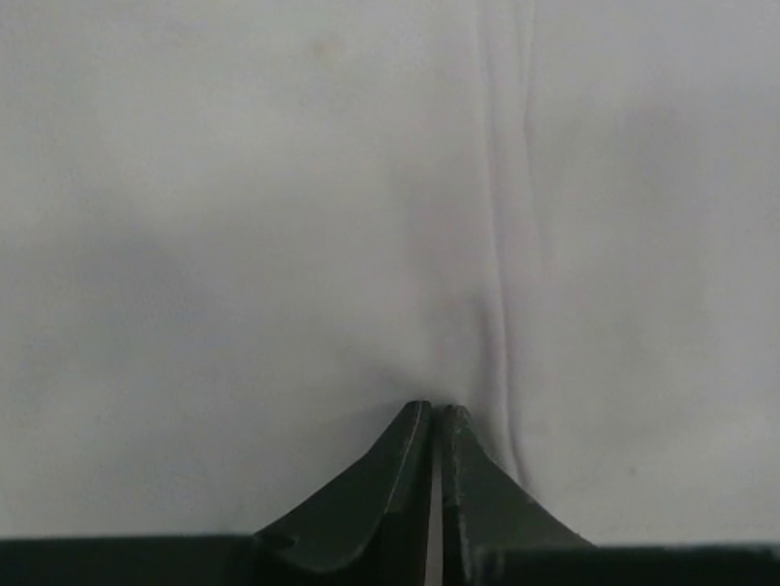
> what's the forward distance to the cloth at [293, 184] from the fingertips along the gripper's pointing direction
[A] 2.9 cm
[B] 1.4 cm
A
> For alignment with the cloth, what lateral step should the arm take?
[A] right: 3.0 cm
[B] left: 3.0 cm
B
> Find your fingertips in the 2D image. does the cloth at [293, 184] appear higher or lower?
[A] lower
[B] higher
B
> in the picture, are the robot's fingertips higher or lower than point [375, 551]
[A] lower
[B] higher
B
